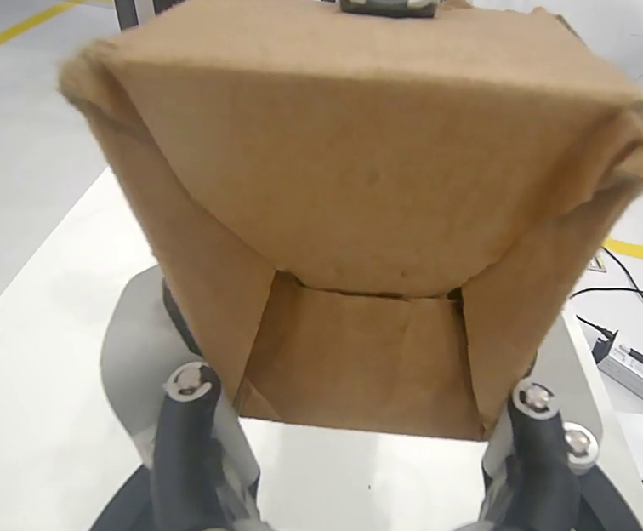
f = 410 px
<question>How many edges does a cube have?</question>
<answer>12 edges</answer>
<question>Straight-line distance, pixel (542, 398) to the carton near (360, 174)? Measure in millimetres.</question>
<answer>approximately 62 mm</answer>
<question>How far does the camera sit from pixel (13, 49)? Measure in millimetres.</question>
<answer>approximately 2028 mm</answer>
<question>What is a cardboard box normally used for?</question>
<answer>It is normally used for storing, packing or shipping things.</answer>
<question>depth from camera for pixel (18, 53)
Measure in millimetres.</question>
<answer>approximately 2015 mm</answer>
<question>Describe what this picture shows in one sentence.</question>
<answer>An open brown cardboard box is held between the dark fingers of a gripper above a white surface, with a grey floor and yellow lines behind it.</answer>
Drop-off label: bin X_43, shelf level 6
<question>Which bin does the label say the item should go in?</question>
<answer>Bin X_43</answer>
